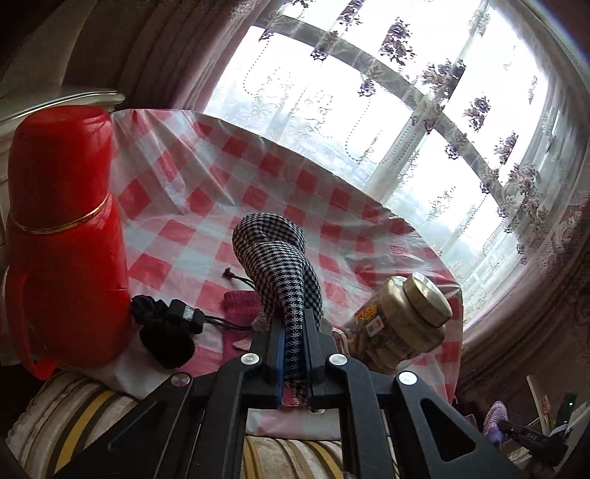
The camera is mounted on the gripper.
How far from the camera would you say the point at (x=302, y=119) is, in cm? 61.3
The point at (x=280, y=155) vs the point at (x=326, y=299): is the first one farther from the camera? Yes.
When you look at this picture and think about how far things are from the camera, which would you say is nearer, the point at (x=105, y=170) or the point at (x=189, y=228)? point at (x=105, y=170)
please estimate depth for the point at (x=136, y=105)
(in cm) 37.9
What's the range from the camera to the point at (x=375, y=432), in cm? 4.0
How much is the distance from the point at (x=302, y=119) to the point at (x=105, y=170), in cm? 64.0
